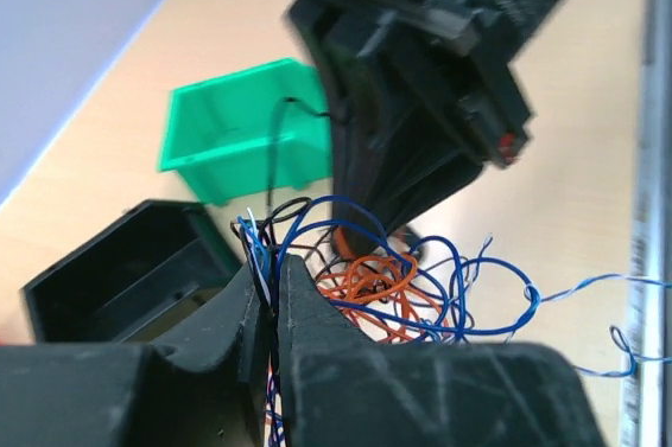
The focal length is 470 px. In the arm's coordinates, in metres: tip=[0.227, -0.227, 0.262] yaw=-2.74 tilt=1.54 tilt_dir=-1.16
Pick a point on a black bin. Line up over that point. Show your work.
Black bin: pixel (162, 262)
Where the gripper would land: (389, 428)
Error right in the picture ≈ -0.212 m
Error up in the picture ≈ 0.173 m
Picture right, in the arm's axes = (cos(yaw), sin(yaw)) = (cos(-2.74), sin(-2.74)) = (-0.920, -0.391)
Picture up, in the arm's axes = (-sin(yaw), cos(yaw)) = (0.391, -0.920)
Move = error right × picture right + error up × picture up = -0.212 × (-0.920, -0.391) + 0.173 × (0.391, -0.920) = (0.263, -0.076) m
Goal = tip + move = (0.227, -0.227) + (0.263, -0.076) = (0.490, -0.303) m
Distance to move = √(0.263² + (-0.076)²) = 0.274 m
Lined up to begin with (within 0.02 m)? 0.274 ≥ 0.02, so no
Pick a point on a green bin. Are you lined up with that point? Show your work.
Green bin: pixel (209, 157)
Where the gripper would land: (389, 428)
Error right in the picture ≈ -0.129 m
Error up in the picture ≈ 0.232 m
Picture right, in the arm's axes = (cos(yaw), sin(yaw)) = (cos(-2.74), sin(-2.74)) = (-0.920, -0.391)
Picture up, in the arm's axes = (-sin(yaw), cos(yaw)) = (0.391, -0.920)
Move = error right × picture right + error up × picture up = -0.129 × (-0.920, -0.391) + 0.232 × (0.391, -0.920) = (0.209, -0.163) m
Goal = tip + move = (0.227, -0.227) + (0.209, -0.163) = (0.436, -0.390) m
Distance to move = √(0.209² + (-0.163)²) = 0.265 m
Lined up (within 0.02 m)? 0.265 ≥ 0.02, so no
